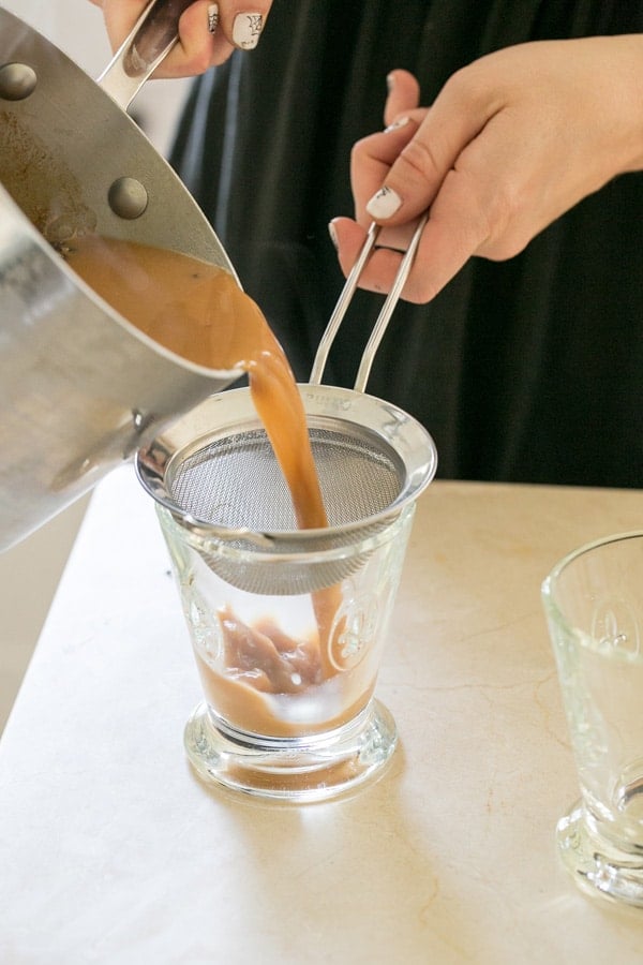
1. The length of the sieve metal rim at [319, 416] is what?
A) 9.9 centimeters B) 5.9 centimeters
A
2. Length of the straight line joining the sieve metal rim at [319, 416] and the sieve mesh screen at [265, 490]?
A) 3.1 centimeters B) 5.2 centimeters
A
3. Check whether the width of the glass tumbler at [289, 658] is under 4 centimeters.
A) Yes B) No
B
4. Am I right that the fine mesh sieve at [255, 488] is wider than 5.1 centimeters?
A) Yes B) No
A
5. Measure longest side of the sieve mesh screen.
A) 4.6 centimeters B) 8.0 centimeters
B
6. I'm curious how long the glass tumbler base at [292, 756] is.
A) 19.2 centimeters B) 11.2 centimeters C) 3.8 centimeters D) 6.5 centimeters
D
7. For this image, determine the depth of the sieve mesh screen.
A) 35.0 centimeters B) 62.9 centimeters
B
